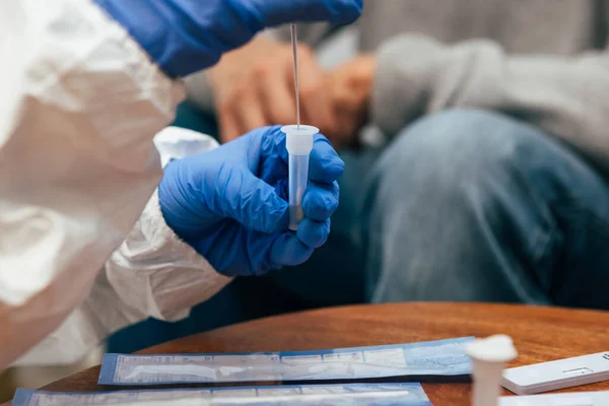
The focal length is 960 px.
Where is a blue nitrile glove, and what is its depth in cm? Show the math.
Location: (250, 202)
Edges: (160, 208), (337, 194)
Size in pixels = √((337 − 160)² + (208 − 194)²) = 178 px
Physical size ≈ 10.3 cm
Depth = focal length × physical size / size in pixels = 960 × 10.3 / 178 = 55.6 cm
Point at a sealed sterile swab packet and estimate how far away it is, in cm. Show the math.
Location: (290, 364)
Edges: (102, 370), (467, 358)
Size in pixels = √((467 − 102)² + (370 − 358)²) = 365 px
Physical size ≈ 20.0 cm
Depth = focal length × physical size / size in pixels = 960 × 20.0 / 365 = 52.6 cm
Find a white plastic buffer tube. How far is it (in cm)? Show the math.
Location: (297, 167)
Edges: (294, 229), (300, 125)
Size in pixels = √((300 − 294)² + (229 − 125)²) = 104 px
Physical size ≈ 5.8 cm
Depth = focal length × physical size / size in pixels = 960 × 5.8 / 104 = 53.5 cm
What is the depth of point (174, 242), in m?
0.56
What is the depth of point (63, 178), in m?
0.47
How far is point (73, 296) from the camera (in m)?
0.47
